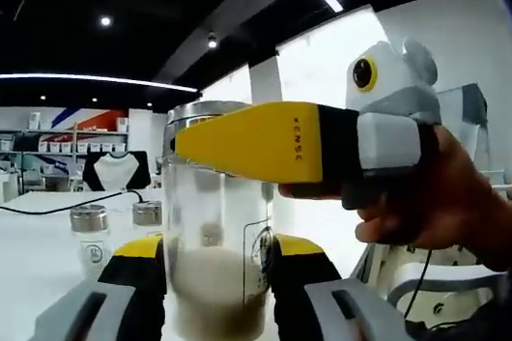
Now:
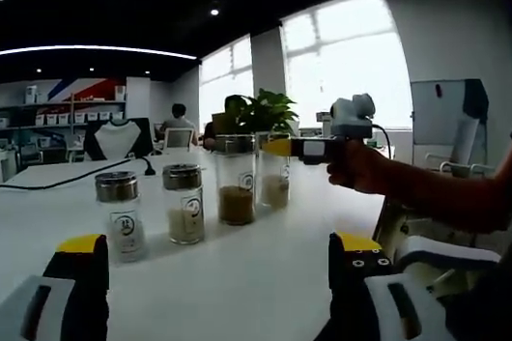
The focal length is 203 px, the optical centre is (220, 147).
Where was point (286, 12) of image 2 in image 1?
[282, 40]
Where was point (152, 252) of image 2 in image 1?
hidden
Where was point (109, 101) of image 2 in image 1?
[112, 133]
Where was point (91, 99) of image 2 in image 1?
[94, 129]
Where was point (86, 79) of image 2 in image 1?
[89, 110]
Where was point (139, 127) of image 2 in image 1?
[137, 160]
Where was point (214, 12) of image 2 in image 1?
[212, 44]
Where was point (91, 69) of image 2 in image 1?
[94, 99]
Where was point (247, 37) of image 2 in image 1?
[246, 67]
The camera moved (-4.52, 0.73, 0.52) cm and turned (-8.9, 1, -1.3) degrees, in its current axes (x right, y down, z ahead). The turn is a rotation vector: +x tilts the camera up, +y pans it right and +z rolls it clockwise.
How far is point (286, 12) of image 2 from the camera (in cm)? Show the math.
Match in image 1: (282, 40)
Lens distortion: too large to triangulate
Depth ≈ 244.1 cm
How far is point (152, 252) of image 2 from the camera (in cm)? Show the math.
Match in image 1: hidden, so can't triangulate
Depth ≈ 19.0 cm
